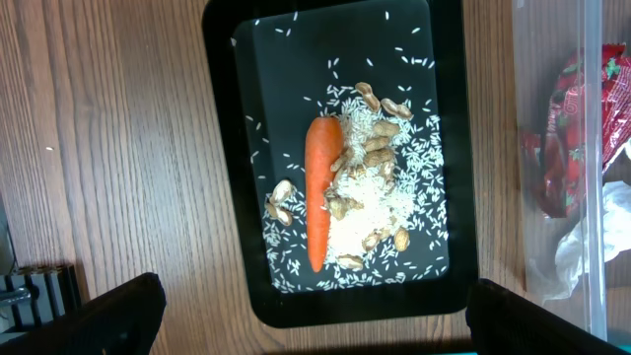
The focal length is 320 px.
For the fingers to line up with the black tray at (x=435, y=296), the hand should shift 11 centimetres to the right.
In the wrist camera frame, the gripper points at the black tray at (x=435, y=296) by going down.
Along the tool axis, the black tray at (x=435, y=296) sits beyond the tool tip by 15 centimetres.
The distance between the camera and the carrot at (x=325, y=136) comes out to 26 centimetres.
